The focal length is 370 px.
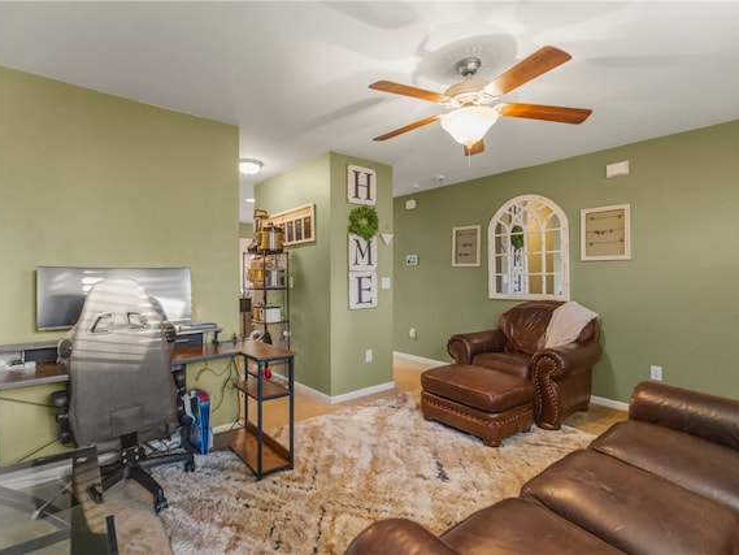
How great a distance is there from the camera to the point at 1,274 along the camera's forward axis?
6.96ft

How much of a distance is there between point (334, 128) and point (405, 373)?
10.1 feet

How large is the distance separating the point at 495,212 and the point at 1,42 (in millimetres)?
4334

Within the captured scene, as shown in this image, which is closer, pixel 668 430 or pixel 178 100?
pixel 668 430

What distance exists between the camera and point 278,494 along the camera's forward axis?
6.85 feet

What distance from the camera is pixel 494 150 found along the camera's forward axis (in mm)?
3665

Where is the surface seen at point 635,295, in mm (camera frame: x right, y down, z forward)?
(2472, 169, 3539)

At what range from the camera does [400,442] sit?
2764 mm

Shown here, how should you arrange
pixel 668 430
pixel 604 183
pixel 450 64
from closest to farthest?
pixel 668 430, pixel 450 64, pixel 604 183

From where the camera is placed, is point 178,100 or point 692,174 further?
point 692,174

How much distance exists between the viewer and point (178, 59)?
2.08 metres

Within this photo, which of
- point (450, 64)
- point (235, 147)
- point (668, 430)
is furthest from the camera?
point (235, 147)

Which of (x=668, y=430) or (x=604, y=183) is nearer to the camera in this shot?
(x=668, y=430)

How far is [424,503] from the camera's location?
203cm

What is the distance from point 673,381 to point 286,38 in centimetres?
403

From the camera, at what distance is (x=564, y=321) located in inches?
135

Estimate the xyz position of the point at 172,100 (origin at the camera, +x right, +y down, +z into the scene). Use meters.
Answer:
(-1.39, -1.24, 2.56)

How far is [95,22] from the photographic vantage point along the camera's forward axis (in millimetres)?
1767

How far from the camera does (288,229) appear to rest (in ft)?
14.0

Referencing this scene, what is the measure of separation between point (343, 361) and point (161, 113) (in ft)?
8.68

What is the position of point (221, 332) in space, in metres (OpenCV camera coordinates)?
(-1.17, 0.43, 2.88)

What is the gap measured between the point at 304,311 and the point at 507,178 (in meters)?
2.79

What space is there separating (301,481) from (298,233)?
8.54 ft
